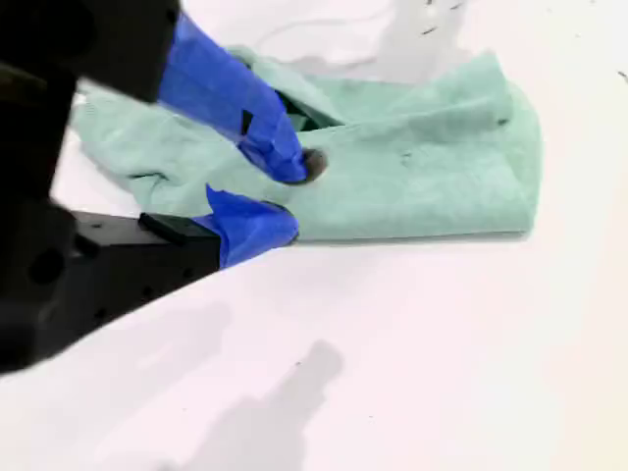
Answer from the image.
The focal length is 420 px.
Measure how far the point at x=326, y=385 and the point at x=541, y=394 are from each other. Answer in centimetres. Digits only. 8.4
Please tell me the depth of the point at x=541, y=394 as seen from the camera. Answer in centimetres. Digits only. 16.2
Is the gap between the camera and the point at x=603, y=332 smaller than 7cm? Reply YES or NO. NO
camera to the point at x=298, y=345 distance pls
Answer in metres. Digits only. 0.195
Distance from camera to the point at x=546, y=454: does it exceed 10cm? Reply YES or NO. YES
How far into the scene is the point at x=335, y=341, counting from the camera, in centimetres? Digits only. 19.2
